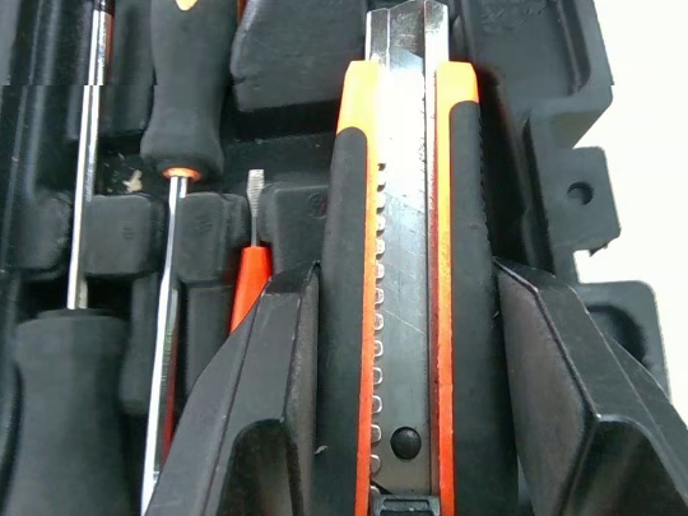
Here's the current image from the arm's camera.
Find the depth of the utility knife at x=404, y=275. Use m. 0.105
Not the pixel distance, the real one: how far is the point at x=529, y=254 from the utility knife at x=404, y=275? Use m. 0.025
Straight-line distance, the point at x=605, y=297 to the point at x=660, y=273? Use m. 0.044
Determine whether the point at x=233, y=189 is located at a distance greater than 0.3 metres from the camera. No.
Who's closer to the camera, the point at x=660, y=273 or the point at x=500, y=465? point at x=500, y=465
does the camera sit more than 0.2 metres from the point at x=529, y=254 No.
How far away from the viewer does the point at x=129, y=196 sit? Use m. 0.123
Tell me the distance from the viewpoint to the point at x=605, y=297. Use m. 0.086
